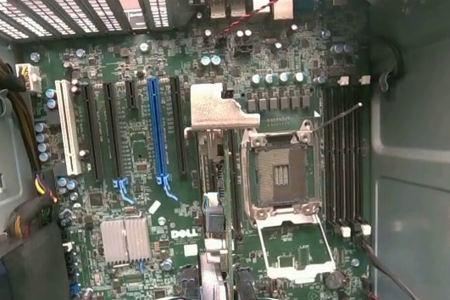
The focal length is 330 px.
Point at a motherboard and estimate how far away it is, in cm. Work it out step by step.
Pixel: (141, 173)
Endpoints: (41, 162), (367, 148)
Span in the image = sqrt((367 - 41)**2 + (162 - 148)**2) = 326 px
Physical span ~ 31.7 cm
Depth = focal length * physical span / span in the image = 330 * 31.7 / 326 = 32.1 cm
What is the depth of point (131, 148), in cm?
31.8
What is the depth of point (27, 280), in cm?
23.7
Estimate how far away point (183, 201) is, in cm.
32.8
